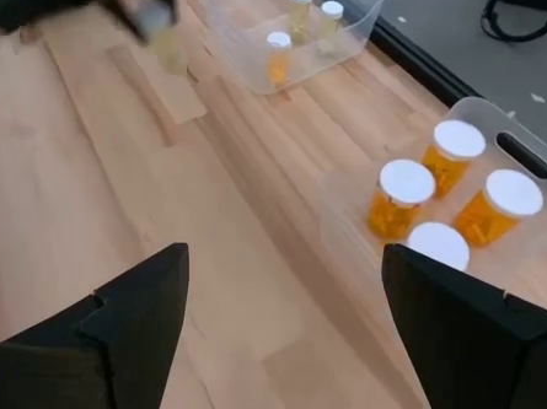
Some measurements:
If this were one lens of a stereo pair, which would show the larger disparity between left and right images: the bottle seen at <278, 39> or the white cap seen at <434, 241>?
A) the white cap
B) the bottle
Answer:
A)
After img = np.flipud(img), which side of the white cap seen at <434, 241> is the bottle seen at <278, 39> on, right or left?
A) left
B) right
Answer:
A)
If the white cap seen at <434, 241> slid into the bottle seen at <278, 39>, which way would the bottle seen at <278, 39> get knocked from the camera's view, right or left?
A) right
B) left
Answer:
B)
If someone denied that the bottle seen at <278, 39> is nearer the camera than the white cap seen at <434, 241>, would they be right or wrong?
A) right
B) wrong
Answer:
A)
